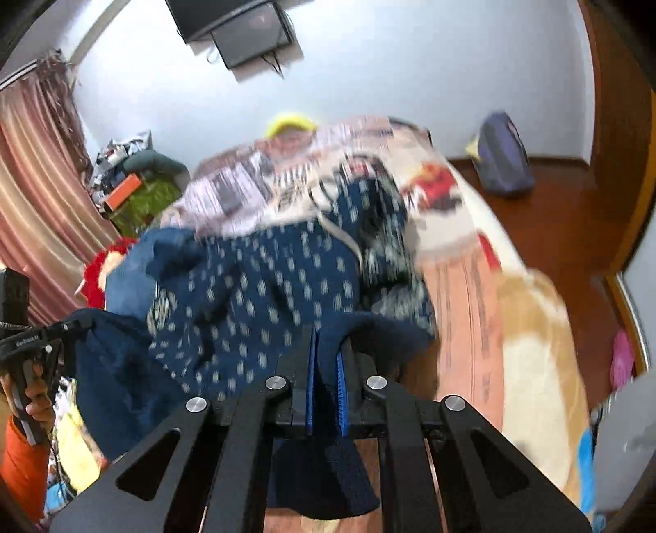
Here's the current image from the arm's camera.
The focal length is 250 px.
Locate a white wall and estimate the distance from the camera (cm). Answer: (369, 82), 105.9 cm
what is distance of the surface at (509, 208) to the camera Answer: 96.8 cm
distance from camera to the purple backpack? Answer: 94.2 cm
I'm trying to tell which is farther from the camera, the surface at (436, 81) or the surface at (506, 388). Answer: the surface at (436, 81)
